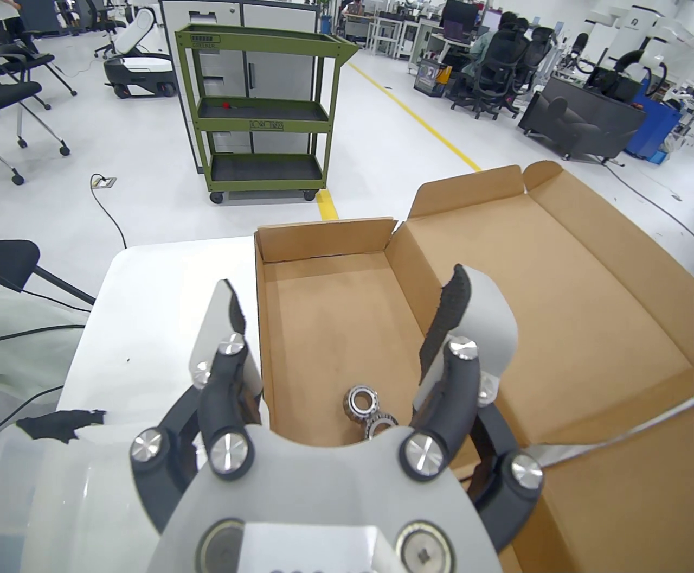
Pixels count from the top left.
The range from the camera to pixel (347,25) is 4157 millimetres.
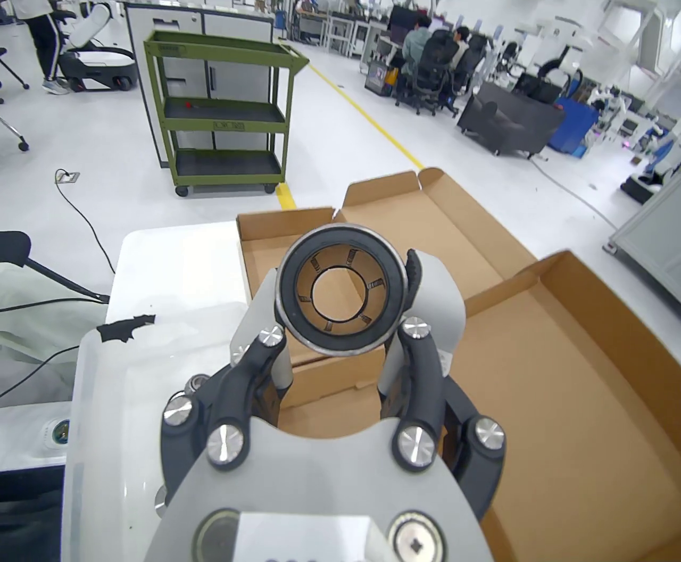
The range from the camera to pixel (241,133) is 1596 millimetres.
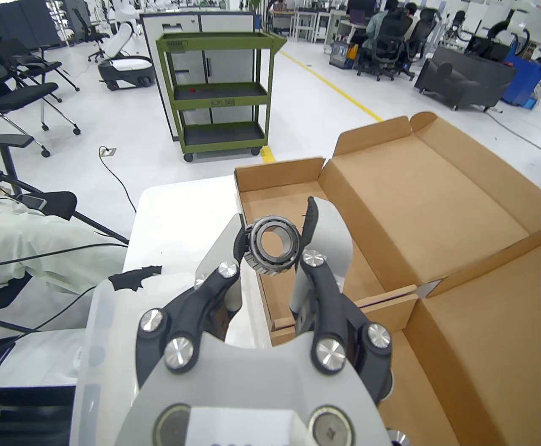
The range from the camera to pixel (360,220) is 370 millimetres.
